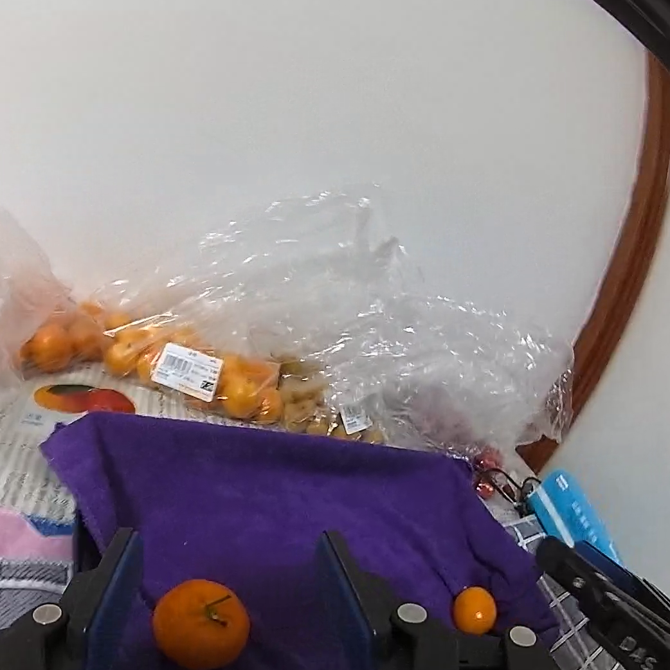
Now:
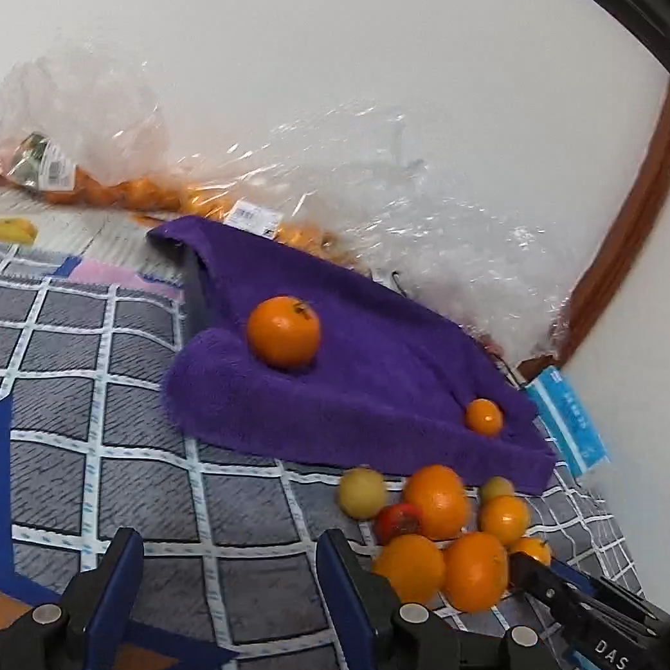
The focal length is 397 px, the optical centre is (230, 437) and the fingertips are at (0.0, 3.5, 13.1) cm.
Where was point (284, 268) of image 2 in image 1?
[219, 458]
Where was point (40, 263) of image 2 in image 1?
out of view
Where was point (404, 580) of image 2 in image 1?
out of view
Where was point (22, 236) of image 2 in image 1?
out of view
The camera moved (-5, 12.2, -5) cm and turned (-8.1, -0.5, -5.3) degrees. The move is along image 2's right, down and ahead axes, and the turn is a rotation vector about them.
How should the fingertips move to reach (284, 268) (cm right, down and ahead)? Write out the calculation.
In image 1: (219, 458)
Lens distortion: too large to triangulate
Depth ≈ 32.0 cm
Right of the camera ≈ 4.7 cm
Down from the camera ≈ -14.7 cm
From the fingertips = (right, down, depth) − fingertips = (4.7, -14.7, 32.0) − (0.0, 3.5, 13.1) = (4.7, -18.2, 18.9) cm
Between the fingers? no
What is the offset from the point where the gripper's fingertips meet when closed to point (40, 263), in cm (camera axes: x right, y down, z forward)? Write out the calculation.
In image 1: out of view, so can't triangulate
Depth ≈ 22.0 cm
Right of the camera ≈ -12.4 cm
Down from the camera ≈ -11.4 cm
From the fingertips = (right, down, depth) − fingertips = (-12.4, -11.4, 22.0) − (0.0, 3.5, 13.1) = (-12.4, -14.9, 8.9) cm
Between the fingers? no
